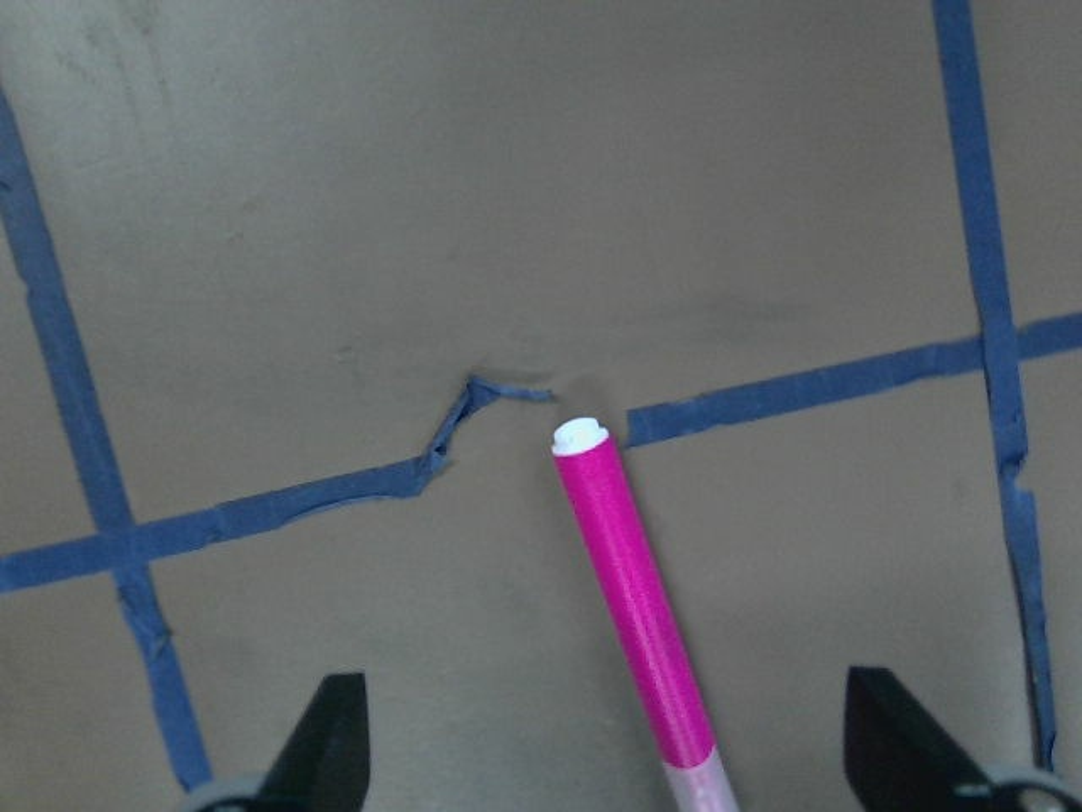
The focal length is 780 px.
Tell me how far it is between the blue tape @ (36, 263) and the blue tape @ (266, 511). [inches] 3.3 in
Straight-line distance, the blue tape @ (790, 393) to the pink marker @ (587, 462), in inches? 2.4 in
